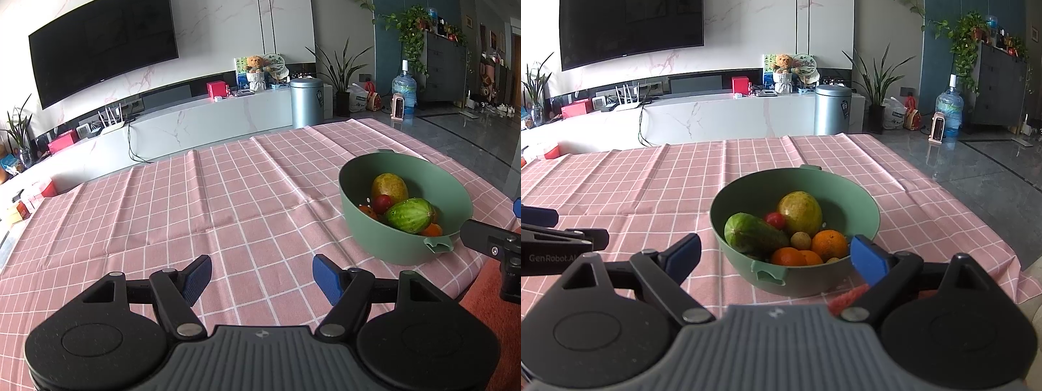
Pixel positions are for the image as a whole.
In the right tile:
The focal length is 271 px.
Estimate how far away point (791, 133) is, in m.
1.950
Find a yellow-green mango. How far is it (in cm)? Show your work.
Pixel: (799, 213)
Endpoints: (790, 192), (811, 236)
Span in the image = sqrt((811 - 790)**2 + (236 - 192)**2) = 49 px
Actual span ~ 6.4 cm
Distance = focal length * actual span / span in the image = 271 * 6.4 / 49 = 35.4 cm
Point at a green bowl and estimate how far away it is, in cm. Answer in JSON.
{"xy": [864, 219], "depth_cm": 32.3}
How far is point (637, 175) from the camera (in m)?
0.542
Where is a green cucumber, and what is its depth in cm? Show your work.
Pixel: (754, 237)
Endpoints: (746, 256), (764, 220)
Span in the image = sqrt((764 - 746)**2 + (256 - 220)**2) = 40 px
Actual span ~ 3.6 cm
Distance = focal length * actual span / span in the image = 271 * 3.6 / 40 = 24.4 cm
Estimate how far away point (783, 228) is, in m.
0.339
